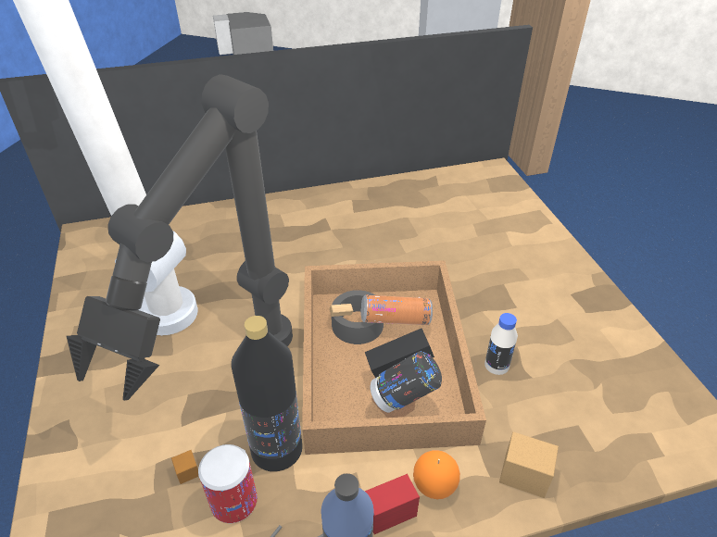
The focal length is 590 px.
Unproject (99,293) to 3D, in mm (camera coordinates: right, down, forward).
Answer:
(-569, 54, 1291)

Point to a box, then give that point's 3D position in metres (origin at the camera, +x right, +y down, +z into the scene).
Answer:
[529,465], at (0.264, 0.304, 0.905)

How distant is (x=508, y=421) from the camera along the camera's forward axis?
1044 millimetres

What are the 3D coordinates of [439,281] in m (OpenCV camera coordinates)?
(0.173, 0.029, 1.256)

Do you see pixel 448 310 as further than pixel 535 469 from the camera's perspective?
Yes

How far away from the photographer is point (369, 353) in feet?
3.477

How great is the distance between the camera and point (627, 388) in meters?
1.098

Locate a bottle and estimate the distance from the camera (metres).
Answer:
(268, 397), 0.839 metres

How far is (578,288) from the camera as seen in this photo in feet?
4.271

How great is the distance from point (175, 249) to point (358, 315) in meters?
0.390

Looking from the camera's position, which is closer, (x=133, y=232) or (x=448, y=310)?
(x=133, y=232)

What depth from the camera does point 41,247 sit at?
2395mm

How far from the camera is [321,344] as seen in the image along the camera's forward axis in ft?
3.855

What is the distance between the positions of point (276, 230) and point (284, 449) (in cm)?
65.4

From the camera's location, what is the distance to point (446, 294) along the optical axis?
117.9 centimetres

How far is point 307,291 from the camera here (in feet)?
3.895

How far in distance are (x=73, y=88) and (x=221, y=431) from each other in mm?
606

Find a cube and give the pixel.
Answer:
(185,467)

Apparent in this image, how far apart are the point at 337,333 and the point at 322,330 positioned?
0.038m

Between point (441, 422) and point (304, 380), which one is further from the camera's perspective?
point (304, 380)
